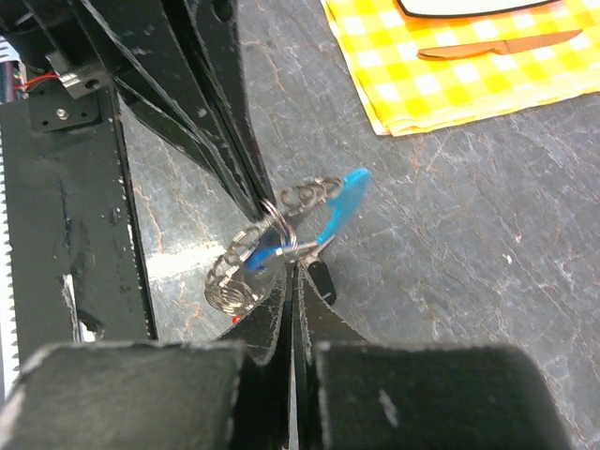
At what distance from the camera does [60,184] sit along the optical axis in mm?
371

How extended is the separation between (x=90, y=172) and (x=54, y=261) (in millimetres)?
96

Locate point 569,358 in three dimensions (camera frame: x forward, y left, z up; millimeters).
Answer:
(341, -255, -125)

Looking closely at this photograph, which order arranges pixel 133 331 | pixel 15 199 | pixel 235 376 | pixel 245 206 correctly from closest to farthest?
pixel 235 376 < pixel 245 206 < pixel 133 331 < pixel 15 199

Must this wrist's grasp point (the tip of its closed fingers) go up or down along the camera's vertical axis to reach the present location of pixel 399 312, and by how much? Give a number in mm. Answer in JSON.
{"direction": "down", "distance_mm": 62}

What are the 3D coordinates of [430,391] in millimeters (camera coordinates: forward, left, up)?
(32, -12, -14)

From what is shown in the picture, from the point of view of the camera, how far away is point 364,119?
0.407 meters

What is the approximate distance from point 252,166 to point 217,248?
23.0 cm

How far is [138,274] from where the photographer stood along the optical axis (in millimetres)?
350

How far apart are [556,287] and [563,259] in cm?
3.2

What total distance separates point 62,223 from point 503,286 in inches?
17.32

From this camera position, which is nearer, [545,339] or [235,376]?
[235,376]

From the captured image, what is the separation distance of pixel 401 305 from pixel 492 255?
0.109 meters

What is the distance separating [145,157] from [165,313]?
16.5cm

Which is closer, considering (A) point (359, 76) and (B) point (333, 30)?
(A) point (359, 76)

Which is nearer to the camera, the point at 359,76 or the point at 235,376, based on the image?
the point at 235,376

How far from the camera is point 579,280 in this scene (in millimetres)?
363

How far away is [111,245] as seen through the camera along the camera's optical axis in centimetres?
35.6

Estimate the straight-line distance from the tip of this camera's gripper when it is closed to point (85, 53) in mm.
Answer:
125

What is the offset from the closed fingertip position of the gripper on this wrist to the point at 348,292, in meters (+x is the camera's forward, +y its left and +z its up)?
(0.203, -0.050, -0.043)

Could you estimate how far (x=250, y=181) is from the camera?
14.7 cm

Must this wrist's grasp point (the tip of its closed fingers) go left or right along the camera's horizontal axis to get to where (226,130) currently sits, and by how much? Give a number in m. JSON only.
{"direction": "left", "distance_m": 0.024}

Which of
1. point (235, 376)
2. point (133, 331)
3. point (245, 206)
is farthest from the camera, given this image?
point (133, 331)

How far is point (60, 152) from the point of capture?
0.381m

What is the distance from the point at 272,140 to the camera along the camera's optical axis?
15.60 inches

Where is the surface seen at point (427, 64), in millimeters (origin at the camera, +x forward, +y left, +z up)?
(427, -152, 190)

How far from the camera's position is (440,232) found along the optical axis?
373 mm
